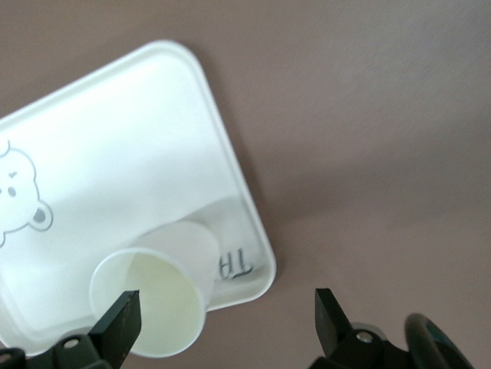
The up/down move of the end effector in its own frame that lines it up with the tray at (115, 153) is 7.6 centimetres up.
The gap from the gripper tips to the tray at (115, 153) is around 16.1 centimetres.
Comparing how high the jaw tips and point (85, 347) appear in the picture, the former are higher.
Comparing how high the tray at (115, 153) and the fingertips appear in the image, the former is higher.
